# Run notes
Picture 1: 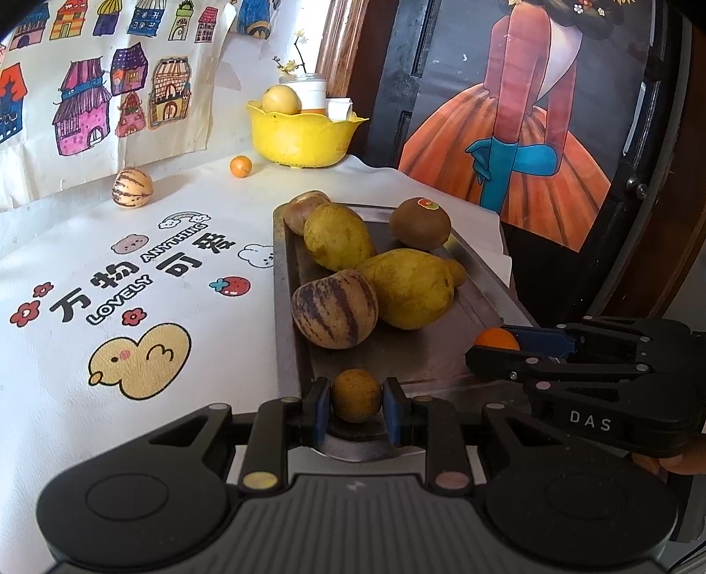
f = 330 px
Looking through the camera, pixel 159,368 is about 0.163 meters away.
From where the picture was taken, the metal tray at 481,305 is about 0.277 meters away.
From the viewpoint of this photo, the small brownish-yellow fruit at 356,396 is 0.138 meters away.
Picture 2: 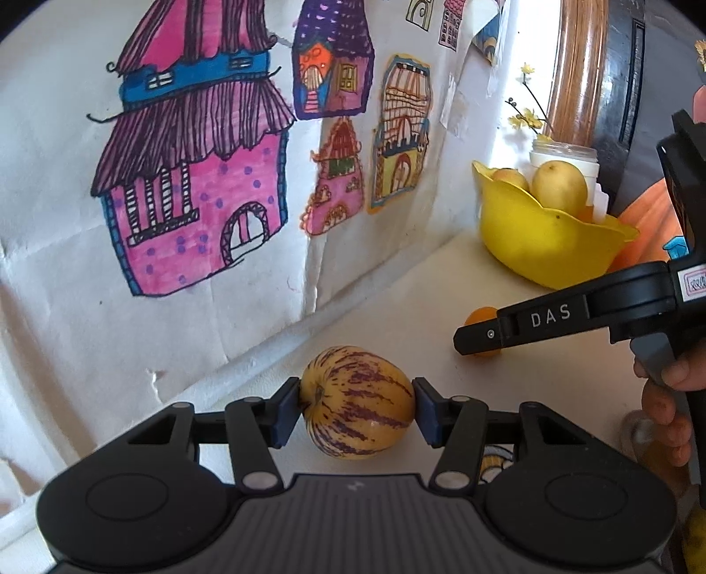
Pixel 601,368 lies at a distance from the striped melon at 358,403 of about 0.242 meters.
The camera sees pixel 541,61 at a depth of 0.312 meters.
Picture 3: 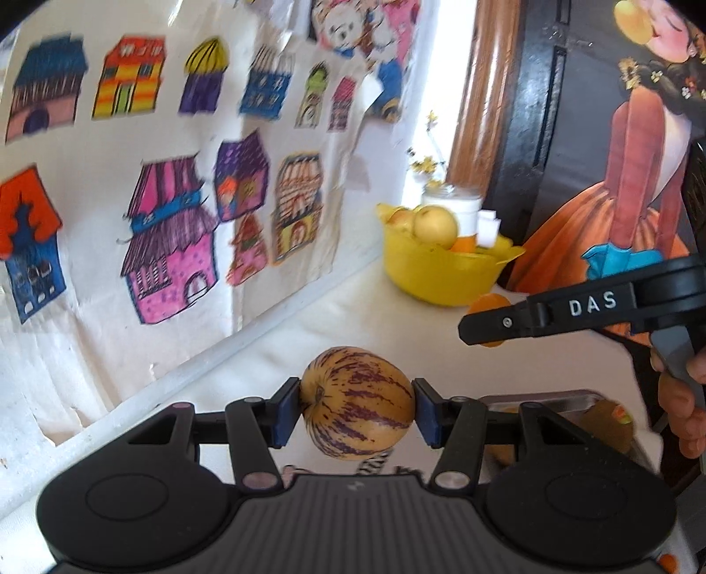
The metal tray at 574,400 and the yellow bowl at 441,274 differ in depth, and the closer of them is the metal tray.
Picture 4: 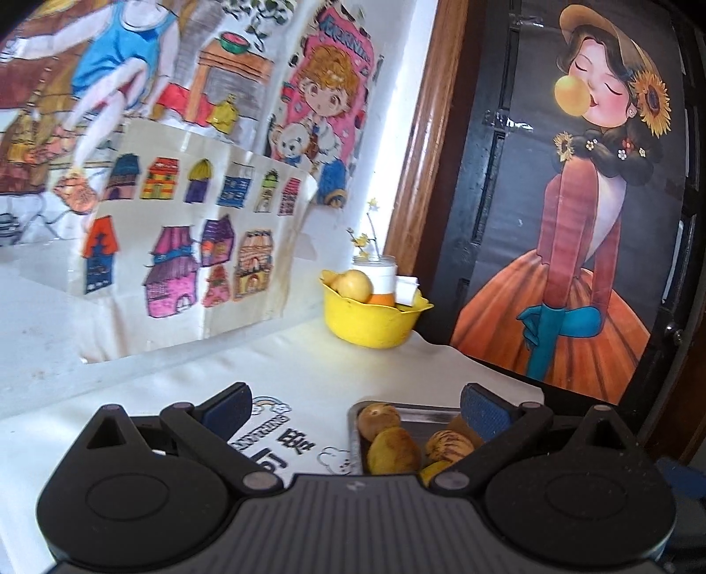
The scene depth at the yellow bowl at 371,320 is 0.546 meters.
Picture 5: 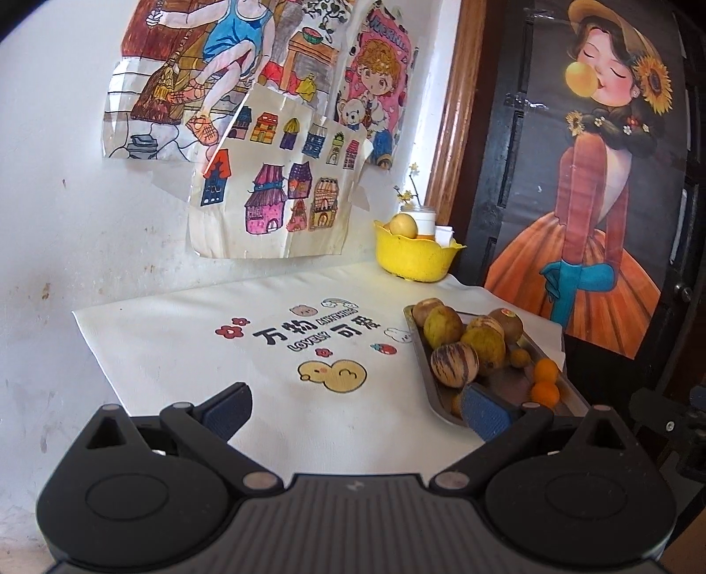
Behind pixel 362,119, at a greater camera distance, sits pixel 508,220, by 0.307 meters.
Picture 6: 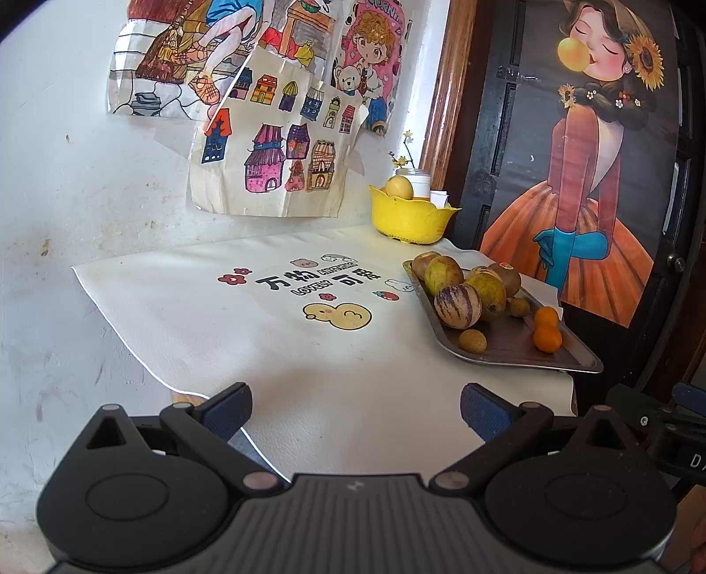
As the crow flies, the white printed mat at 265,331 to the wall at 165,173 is 0.267 meters.
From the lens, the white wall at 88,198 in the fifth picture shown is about 0.259 meters away.
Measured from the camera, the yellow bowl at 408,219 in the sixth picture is 0.661 meters away.
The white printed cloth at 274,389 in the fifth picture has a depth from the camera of 0.270 meters.
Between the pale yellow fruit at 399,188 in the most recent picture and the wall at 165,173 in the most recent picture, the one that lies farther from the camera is the pale yellow fruit.
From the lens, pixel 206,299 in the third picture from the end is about 0.402 meters away.
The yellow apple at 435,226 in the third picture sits 0.359 meters from the camera.
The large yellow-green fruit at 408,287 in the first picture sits 0.203 meters from the camera.
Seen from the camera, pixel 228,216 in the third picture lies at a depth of 0.224 meters.
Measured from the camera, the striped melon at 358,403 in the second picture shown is 0.116 meters away.
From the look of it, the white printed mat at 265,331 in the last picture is 0.259 meters from the camera.
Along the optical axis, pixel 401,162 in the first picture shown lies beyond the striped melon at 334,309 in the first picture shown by 0.639 meters.
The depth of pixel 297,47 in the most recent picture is 0.404 meters.
